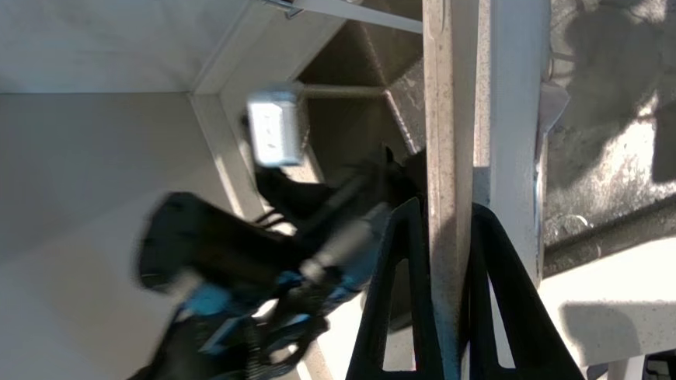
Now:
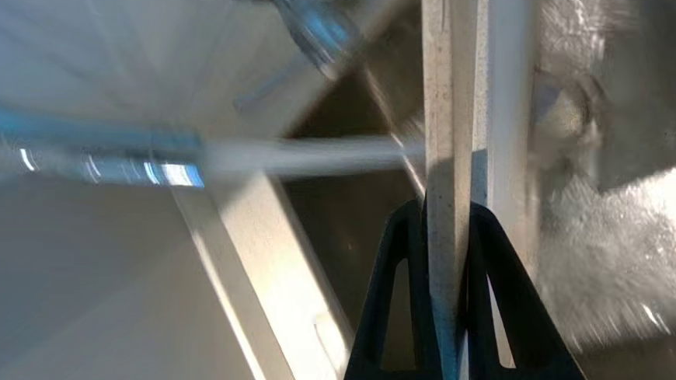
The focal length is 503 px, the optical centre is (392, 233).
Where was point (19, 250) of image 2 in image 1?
[71, 153]
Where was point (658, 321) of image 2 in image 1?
[588, 220]
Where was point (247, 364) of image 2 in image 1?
hidden
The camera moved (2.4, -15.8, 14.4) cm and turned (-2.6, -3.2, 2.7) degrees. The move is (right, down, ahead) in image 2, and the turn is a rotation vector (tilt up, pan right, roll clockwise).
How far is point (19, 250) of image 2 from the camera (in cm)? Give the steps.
Match in image 1: (71, 153)
Lens distortion: small
Without the rotation = (71, 153) rotated by (2.6, 3.2, -2.7) degrees = (103, 147)
Parallax in y = 147 - 250 = -103 px
Pixels from centre = 147 - 233 = -86 px
Depth = (focal length * move down - pixels from centre * move ahead) / parallax = (503 * (-15.8) - (-86) * 14.4) / (-103) = (-7947.4 - (-1238.4)) / (-103) = -6709 / (-103) = 65.1 cm
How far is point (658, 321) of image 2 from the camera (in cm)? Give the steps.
Match in image 1: (588, 220)
Lens distortion: small
Without the rotation = (588, 220) rotated by (2.6, 3.2, -2.7) degrees = (620, 186)
Parallax in y = 186 - 321 = -135 px
Pixels from centre = 186 - 233 = -47 px
Depth = (focal length * move down - pixels from centre * move ahead) / parallax = (503 * (-15.8) - (-47) * 14.4) / (-135) = (-7947.4 - (-676.8)) / (-135) = -7270.6 / (-135) = 53.9 cm
